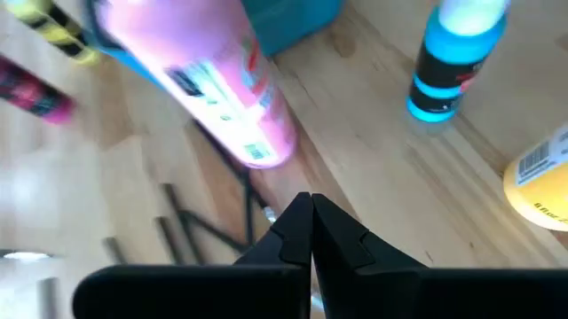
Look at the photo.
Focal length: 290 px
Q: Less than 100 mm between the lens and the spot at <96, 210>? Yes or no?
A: No.
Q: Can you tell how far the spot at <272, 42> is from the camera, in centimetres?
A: Around 23.3 cm.
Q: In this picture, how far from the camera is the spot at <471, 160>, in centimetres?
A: Estimated at 18.5 cm.
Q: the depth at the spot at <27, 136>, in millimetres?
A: 295 mm.
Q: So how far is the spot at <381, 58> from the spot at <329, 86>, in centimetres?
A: Around 4.7 cm, point to point.
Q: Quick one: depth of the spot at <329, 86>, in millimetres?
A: Estimated at 231 mm.
